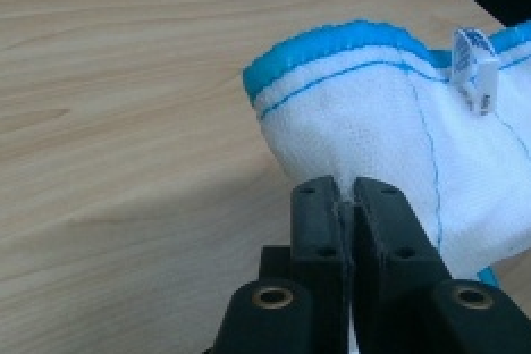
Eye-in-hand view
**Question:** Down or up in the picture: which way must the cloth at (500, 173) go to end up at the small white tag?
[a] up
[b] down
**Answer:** a

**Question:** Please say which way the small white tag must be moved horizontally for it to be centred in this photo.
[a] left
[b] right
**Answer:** a

